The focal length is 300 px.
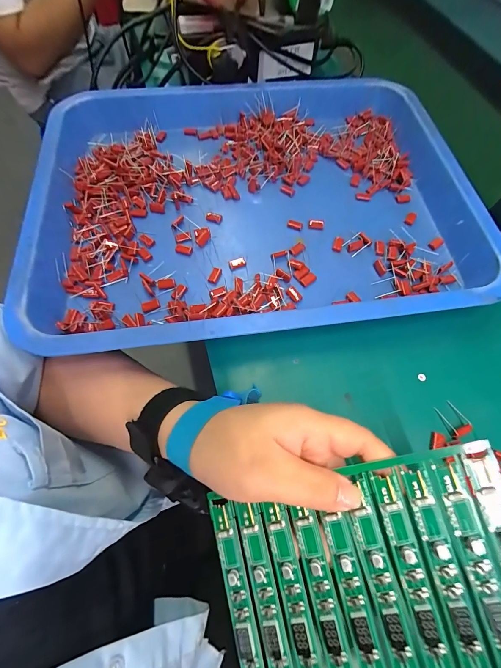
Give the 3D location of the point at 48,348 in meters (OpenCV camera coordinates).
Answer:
(-0.147, 0.011, 0.228)

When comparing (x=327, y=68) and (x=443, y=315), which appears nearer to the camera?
(x=443, y=315)

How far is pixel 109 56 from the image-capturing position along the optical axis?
2.644ft

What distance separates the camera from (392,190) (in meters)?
0.341

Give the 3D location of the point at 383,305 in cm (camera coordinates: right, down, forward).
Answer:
(11.0, -2.4, 24.3)

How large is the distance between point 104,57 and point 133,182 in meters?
0.771

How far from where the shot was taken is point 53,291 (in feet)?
0.899

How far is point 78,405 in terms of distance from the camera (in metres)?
0.248

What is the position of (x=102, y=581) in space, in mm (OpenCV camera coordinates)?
(-94, 158, 195)

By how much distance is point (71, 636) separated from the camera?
168mm

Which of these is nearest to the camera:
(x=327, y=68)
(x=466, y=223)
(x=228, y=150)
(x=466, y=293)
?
(x=466, y=293)

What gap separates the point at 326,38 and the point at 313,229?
317mm

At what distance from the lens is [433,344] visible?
0.868 feet

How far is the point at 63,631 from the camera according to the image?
0.165 metres

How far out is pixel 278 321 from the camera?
238 millimetres

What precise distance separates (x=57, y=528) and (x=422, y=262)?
34.7 centimetres

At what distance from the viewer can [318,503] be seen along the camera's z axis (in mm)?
160

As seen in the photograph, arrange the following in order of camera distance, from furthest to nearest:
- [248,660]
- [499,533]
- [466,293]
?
[466,293]
[248,660]
[499,533]

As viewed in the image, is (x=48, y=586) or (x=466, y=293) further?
(x=466, y=293)

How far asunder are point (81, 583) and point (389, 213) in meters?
0.405

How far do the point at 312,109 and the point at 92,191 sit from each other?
28.9 cm

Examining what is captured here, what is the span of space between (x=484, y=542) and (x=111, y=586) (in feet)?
0.745

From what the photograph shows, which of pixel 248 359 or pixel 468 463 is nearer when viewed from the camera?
pixel 468 463
